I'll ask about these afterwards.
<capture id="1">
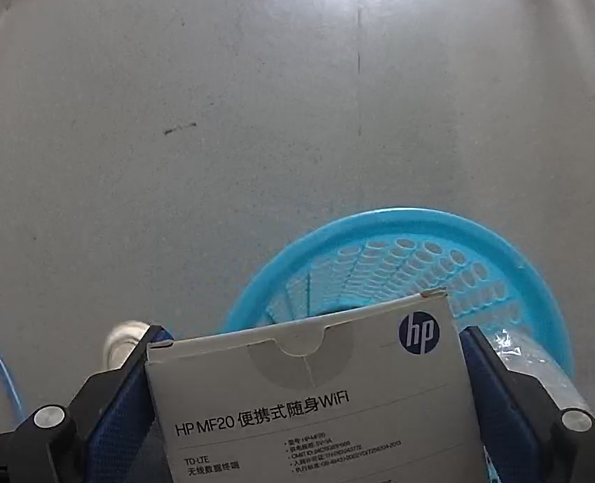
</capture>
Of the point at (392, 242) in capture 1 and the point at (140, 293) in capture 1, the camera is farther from the point at (140, 293) in capture 1.
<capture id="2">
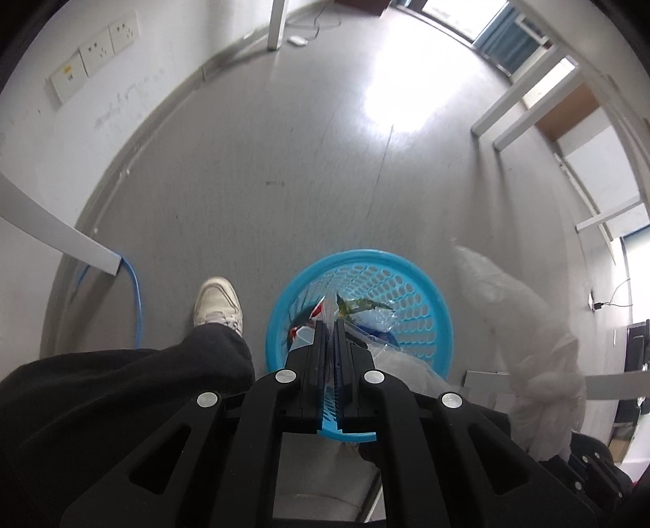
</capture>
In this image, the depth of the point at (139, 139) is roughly 0.488 meters.
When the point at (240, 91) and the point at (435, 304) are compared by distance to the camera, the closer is the point at (435, 304).
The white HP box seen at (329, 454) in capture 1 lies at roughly 0.087 meters from the camera.
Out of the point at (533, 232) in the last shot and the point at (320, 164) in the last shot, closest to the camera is the point at (320, 164) in the last shot.
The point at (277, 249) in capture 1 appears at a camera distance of 0.538 meters.
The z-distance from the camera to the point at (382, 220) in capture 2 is 0.644 meters.
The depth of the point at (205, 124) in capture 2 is 0.587 meters.
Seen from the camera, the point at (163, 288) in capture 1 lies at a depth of 0.517 meters.
